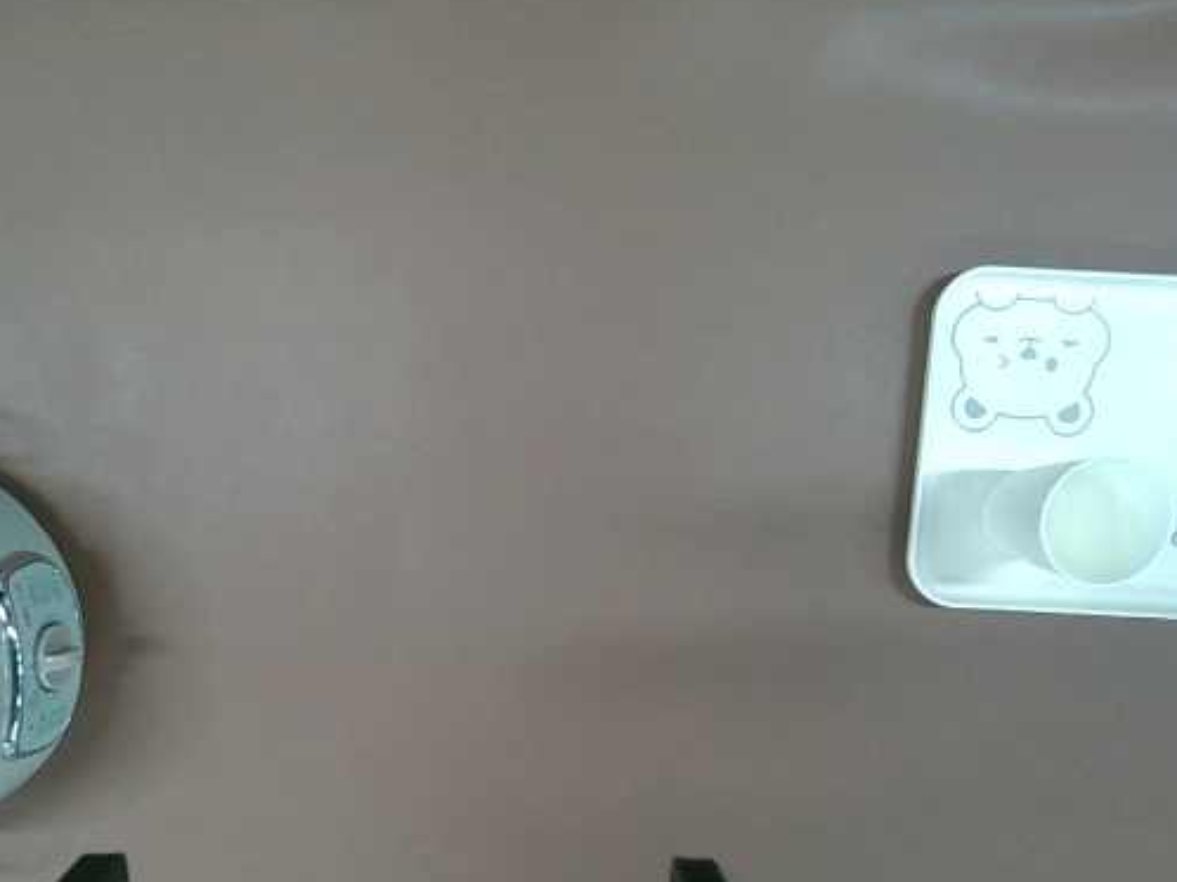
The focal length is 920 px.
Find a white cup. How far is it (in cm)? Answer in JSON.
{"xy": [1088, 521], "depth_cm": 52.5}
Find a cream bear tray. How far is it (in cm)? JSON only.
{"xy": [1060, 469], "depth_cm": 53.4}
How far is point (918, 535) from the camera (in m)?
0.604
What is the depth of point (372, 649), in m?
0.627
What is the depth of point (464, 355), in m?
0.605
